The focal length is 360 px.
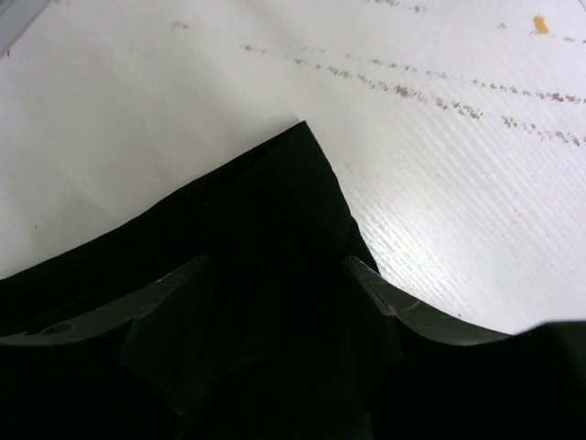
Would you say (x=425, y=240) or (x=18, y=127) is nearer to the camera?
(x=18, y=127)

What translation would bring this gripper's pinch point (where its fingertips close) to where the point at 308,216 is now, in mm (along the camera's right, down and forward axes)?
(12, -20, 13)

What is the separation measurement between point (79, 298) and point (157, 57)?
10.8 cm

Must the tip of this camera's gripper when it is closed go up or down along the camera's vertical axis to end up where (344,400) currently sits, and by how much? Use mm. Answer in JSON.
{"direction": "down", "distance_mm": 70}

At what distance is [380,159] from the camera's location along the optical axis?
0.532 ft

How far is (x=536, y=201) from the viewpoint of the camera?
0.580 feet

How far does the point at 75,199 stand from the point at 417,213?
0.497 feet

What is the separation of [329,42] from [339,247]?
89mm

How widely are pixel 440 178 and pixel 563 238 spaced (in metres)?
0.077

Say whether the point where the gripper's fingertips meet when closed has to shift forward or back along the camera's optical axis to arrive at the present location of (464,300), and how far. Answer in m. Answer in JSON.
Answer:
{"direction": "forward", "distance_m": 0.032}

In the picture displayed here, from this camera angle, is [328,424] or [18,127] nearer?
[18,127]

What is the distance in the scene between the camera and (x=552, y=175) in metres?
0.175

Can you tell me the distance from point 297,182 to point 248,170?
0.073 ft

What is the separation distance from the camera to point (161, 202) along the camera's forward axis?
15.2 centimetres

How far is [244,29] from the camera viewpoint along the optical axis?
14.5 centimetres

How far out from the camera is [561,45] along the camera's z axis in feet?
0.538

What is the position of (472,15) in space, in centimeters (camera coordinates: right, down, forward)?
(7.8, -9.2, 15.6)

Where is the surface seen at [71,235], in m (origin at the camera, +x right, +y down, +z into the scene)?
(-0.095, 0.004, 0.151)

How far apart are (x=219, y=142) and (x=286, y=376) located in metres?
0.113

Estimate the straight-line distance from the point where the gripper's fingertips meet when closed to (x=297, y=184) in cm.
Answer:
3.7

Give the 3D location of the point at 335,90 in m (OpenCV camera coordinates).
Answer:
(0.017, -0.058, 0.154)

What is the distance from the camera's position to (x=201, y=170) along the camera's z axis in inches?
6.02

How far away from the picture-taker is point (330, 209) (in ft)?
0.543

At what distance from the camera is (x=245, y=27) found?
145mm
